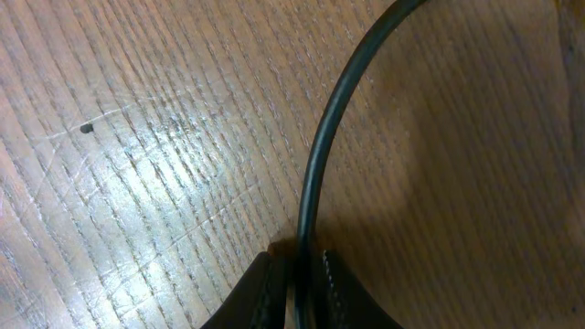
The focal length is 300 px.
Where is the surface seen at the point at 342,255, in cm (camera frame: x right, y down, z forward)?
(1.5, 2.9, 9.6)

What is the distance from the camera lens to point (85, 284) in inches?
3.85

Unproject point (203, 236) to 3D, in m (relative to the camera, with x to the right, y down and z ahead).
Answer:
(-0.030, 0.023, 0.096)

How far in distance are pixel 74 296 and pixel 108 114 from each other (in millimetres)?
62

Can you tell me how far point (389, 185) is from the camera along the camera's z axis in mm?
94

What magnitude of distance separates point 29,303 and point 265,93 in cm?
10.5

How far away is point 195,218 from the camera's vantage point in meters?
0.10

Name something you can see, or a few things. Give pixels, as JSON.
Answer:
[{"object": "cable", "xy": [315, 174]}]

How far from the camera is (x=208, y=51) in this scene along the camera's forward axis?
0.298 feet

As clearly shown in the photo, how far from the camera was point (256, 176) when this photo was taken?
0.09 metres

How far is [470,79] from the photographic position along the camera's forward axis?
9.1cm

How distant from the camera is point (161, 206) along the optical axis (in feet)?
0.31

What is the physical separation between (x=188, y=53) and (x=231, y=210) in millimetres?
51

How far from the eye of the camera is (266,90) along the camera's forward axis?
0.301 feet

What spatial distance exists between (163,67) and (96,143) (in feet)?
0.11
